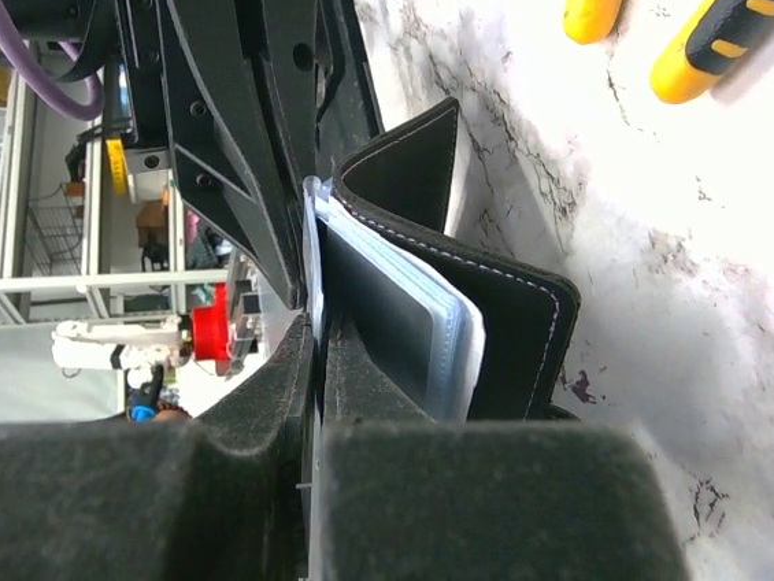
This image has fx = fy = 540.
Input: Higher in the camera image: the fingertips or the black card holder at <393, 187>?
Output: The black card holder at <393, 187> is higher in the camera image.
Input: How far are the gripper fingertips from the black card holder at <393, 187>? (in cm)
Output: Close to 5.3 cm.
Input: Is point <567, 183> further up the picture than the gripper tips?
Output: Yes.
